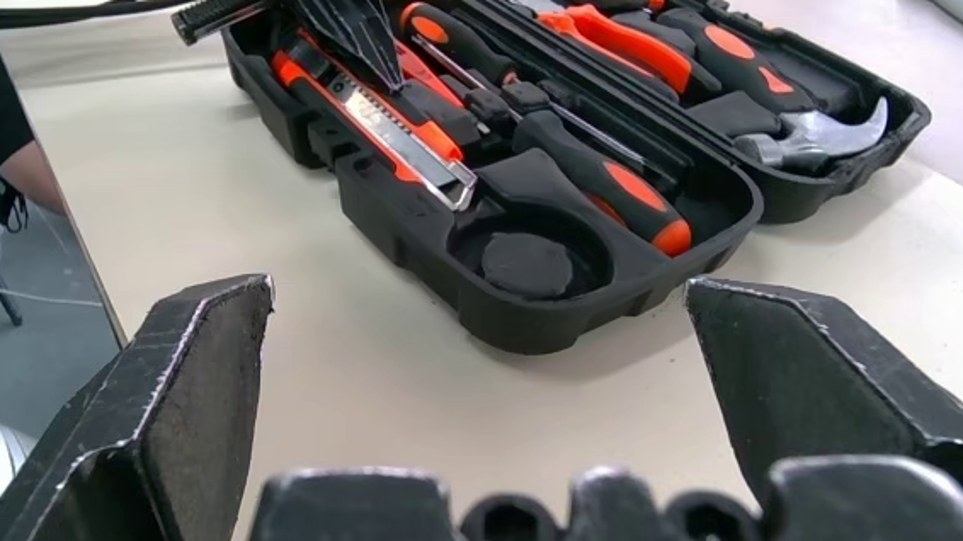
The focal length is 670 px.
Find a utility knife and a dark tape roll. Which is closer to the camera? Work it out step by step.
Utility knife: pixel (385, 128), depth ≈ 27.4 cm
Dark tape roll: pixel (526, 261), depth ≈ 24.0 cm
Compare the depths: 24.0 < 27.4
Closer to the camera: dark tape roll
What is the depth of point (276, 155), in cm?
29.8
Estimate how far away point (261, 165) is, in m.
0.292
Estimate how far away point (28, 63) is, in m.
0.332
